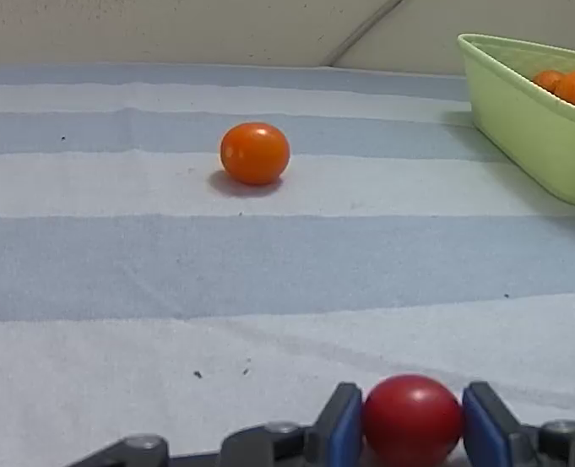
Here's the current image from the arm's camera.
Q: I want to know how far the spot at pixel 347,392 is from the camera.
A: 0.147 m
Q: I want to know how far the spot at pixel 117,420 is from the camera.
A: 0.164 m
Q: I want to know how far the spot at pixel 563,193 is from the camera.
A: 0.310 m
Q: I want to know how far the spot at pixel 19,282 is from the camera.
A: 0.208 m
